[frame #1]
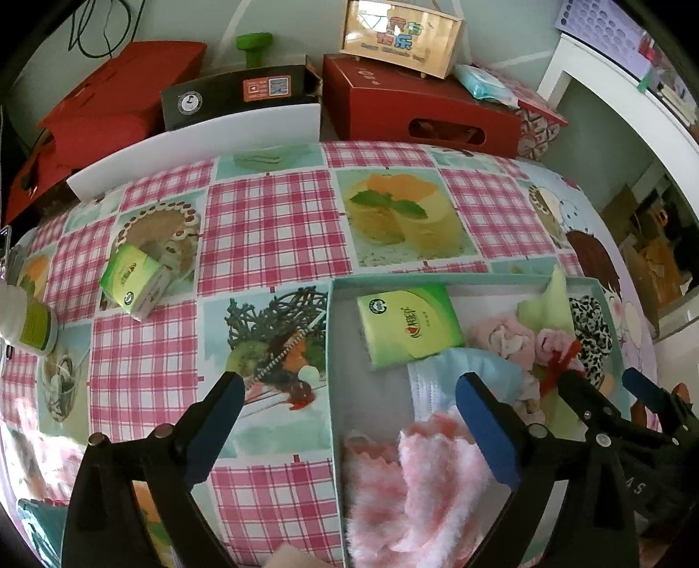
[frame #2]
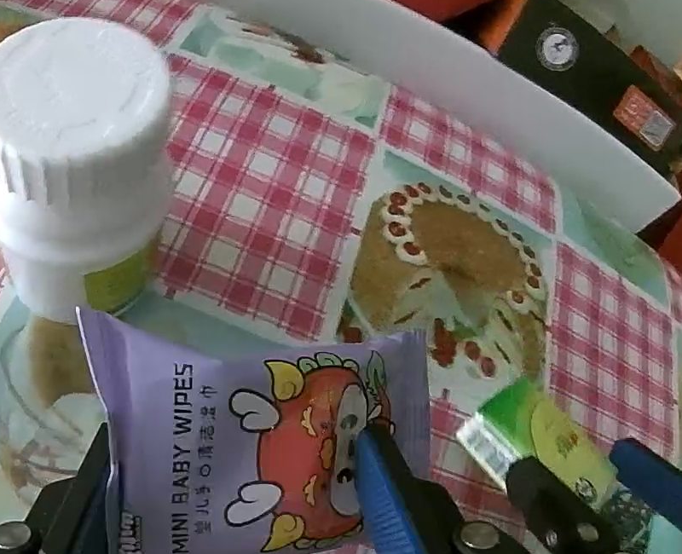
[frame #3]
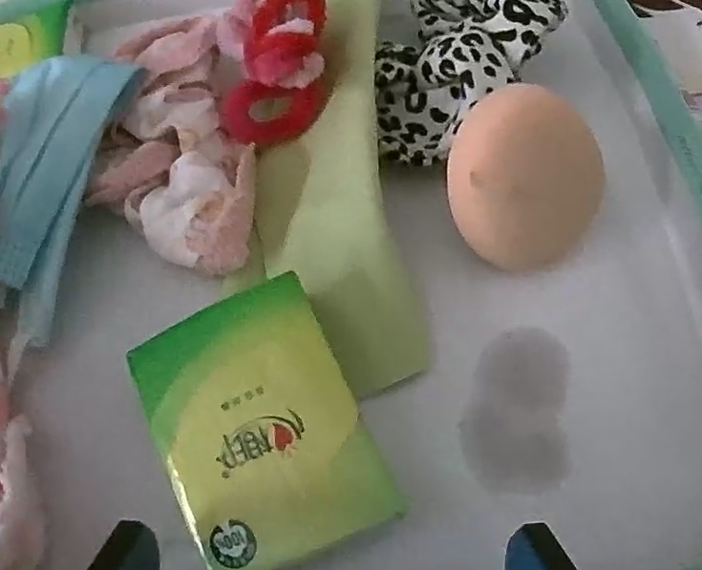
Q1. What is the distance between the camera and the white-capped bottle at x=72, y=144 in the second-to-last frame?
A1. 3.7 inches

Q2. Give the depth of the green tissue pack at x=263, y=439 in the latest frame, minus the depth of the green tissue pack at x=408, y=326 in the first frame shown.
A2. -1.5 inches

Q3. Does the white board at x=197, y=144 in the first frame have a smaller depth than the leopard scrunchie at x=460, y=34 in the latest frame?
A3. no

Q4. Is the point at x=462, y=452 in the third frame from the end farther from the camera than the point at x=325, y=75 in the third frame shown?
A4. no

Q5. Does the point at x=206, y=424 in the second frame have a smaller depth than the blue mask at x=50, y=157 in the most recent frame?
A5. yes

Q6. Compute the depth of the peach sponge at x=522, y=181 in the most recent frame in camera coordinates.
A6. 5.5 inches

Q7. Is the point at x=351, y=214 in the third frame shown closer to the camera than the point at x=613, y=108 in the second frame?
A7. yes

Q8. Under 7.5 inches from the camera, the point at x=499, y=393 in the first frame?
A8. yes

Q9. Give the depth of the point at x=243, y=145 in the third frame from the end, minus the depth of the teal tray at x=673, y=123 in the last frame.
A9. 4.2 inches

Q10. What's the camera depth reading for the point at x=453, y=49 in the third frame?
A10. 5.9 inches

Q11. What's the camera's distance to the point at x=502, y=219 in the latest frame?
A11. 5.6 inches

